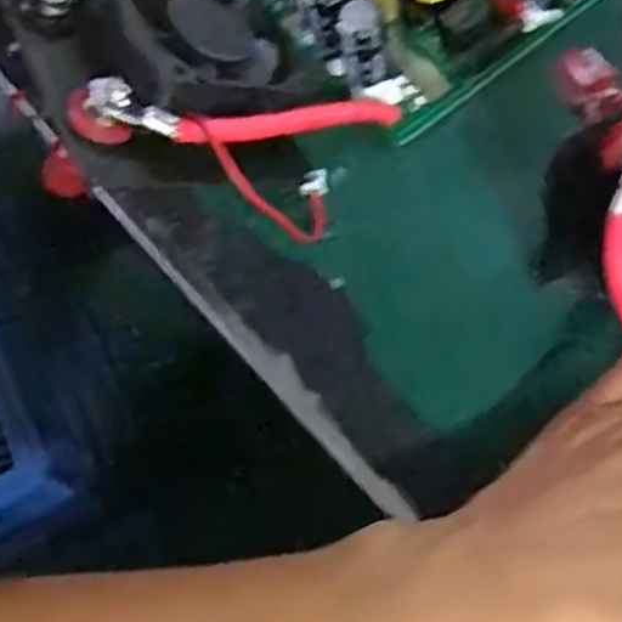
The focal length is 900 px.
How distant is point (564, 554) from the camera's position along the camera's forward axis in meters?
0.231

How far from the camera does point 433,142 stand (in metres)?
0.334

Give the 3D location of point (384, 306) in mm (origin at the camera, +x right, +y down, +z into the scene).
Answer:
(27, -2, 323)

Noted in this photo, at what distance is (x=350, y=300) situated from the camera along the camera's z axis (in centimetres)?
32.4

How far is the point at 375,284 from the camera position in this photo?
325mm

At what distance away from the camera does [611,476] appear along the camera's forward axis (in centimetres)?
24.1

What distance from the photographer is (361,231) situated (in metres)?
0.332

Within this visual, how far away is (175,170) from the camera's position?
0.304m

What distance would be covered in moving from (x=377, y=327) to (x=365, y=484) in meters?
0.055

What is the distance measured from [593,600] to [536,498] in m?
0.032

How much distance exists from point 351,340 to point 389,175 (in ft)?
0.211

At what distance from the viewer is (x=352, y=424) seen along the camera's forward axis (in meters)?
0.309

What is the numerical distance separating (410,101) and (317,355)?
4.05 inches

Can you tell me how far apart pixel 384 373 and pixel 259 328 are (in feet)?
0.151

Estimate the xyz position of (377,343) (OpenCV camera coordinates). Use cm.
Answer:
(2.4, 1.1, 31.9)

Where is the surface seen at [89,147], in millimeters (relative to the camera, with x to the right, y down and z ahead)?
(-68, -52, 292)

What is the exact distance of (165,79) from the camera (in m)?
0.284
